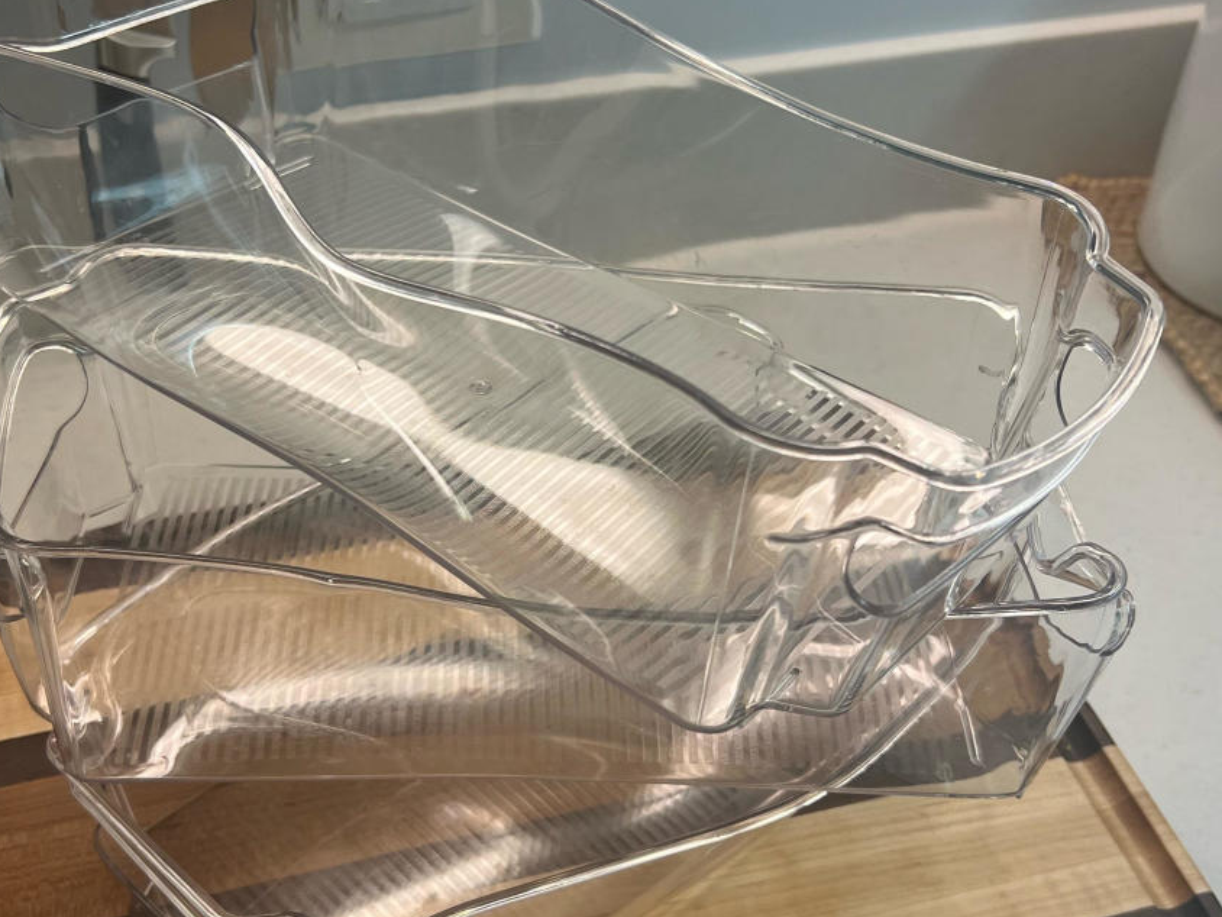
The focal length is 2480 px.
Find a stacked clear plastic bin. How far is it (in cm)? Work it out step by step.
Location: (491, 461)
Edges: (0, 320), (1115, 645)
Size in the image = sqrt((1115 - 0)^2 + (645 - 320)^2) = 1161 px
Physical size: about 33.6 cm
Depth = focal length * physical size / size in the image = 2480 * 33.6 / 1161 = 71.8 cm
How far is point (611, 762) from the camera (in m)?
0.713
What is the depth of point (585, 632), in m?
0.673
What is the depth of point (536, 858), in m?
0.722
